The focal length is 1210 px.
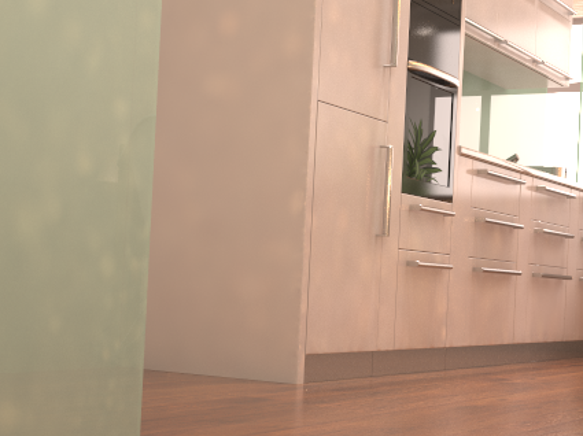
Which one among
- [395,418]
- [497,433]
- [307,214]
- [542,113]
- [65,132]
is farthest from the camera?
[542,113]

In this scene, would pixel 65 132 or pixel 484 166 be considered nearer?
pixel 65 132

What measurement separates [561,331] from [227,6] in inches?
111

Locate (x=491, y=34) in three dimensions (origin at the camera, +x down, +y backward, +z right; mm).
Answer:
(-879, -5852, 966)

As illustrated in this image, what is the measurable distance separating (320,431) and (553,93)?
10299mm

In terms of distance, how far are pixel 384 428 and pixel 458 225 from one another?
7.36ft

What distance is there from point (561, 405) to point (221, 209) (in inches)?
49.7

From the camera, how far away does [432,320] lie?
465 cm

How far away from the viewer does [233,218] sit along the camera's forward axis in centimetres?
394

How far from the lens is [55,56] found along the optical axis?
5.14ft

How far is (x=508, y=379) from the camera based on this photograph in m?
4.45

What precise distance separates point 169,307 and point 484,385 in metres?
1.10

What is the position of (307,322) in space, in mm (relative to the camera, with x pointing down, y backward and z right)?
(334, -3829, 52)

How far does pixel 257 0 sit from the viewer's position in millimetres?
3957

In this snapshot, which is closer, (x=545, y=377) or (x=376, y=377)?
(x=376, y=377)

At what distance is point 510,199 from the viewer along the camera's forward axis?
5.35 meters

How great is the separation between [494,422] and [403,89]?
5.78ft

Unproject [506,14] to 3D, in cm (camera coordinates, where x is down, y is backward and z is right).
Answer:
(-103, -614, 109)

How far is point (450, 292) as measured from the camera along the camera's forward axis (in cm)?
480

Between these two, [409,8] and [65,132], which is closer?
[65,132]

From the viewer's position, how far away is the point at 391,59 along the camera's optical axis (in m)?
4.24

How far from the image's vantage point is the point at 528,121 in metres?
7.55

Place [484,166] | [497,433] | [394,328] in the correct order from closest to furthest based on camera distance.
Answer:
[497,433] → [394,328] → [484,166]
